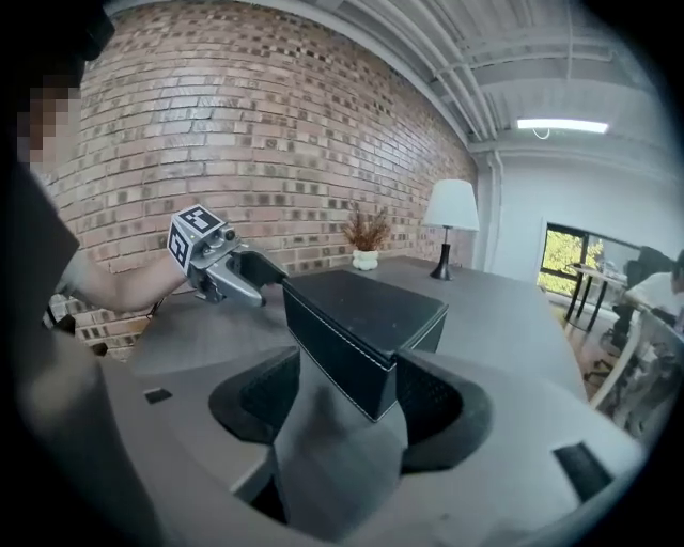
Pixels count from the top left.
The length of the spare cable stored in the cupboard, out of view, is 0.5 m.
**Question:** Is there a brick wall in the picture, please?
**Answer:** Yes, there is a brick wall in the picture.

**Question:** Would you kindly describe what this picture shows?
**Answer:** A wide-angle view from a gripper shows a black box with light stitching on a grey table, with another hand-held gripper bearing black-and-white markers, a lamp and a small plant in front of a brick wall, and an office area to the right.

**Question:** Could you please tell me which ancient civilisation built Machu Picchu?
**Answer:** The Inca civilisation

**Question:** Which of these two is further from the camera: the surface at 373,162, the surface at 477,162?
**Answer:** The more distant is the surface at 477,162.

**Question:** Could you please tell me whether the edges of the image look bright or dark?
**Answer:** The edges and corners of the image are dark, almost black.

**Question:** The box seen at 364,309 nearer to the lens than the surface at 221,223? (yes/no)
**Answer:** Yes

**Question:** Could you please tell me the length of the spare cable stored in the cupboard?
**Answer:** The spare cable is 0.5 m long.

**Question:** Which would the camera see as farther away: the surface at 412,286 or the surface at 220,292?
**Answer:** The surface at 412,286.

